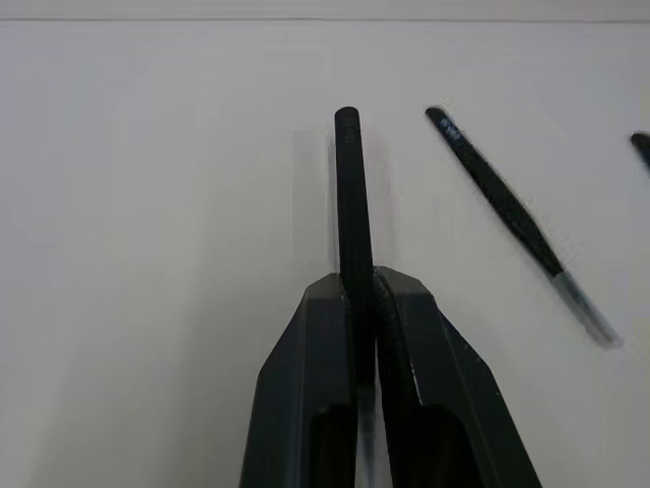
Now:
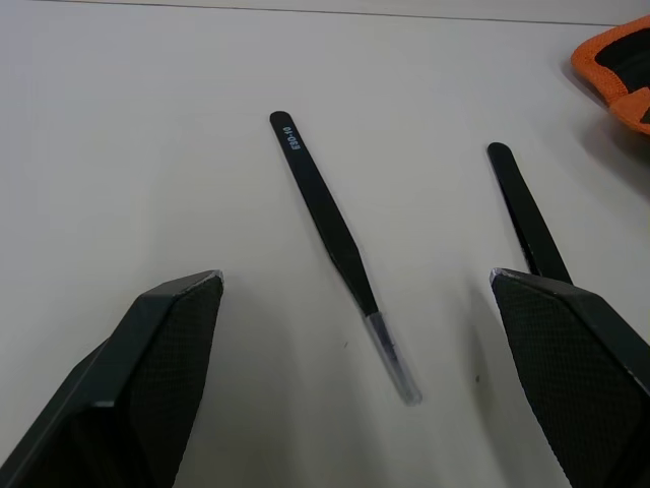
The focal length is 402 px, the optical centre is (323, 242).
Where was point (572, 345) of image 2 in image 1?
on the gripper
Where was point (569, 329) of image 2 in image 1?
on the gripper
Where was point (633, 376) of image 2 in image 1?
on the gripper
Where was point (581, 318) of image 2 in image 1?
on the gripper
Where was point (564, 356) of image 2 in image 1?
on the gripper
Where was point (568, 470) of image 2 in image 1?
on the gripper
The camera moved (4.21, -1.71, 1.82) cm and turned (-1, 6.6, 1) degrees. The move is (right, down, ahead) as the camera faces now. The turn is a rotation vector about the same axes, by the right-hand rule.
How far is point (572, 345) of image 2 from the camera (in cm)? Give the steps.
Match in image 1: it moves with the camera, so can't triangulate
Estimated depth ≈ 6.8 cm
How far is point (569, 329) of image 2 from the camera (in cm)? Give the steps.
Match in image 1: it moves with the camera, so can't triangulate
Estimated depth ≈ 6.8 cm
